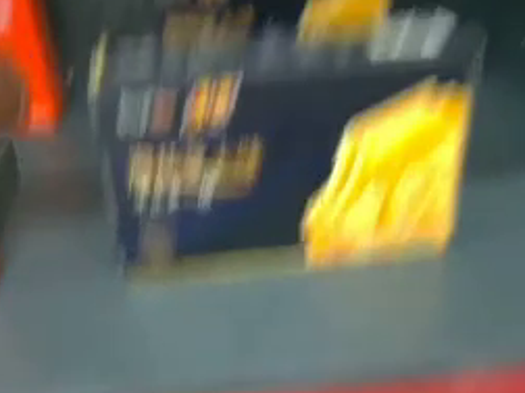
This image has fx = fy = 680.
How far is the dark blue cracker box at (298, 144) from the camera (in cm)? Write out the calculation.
Actual size ≈ 15.9 cm
Edge pixels: (103, 161), (466, 130)
Size in pixels = √((466 - 103)² + (161 - 130)²) = 364 px
Depth = focal length × actual size / size in pixels = 680 × 15.9 / 364 = 29.7 cm
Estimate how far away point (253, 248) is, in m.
0.32
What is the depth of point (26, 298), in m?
0.32
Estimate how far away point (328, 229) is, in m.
0.32
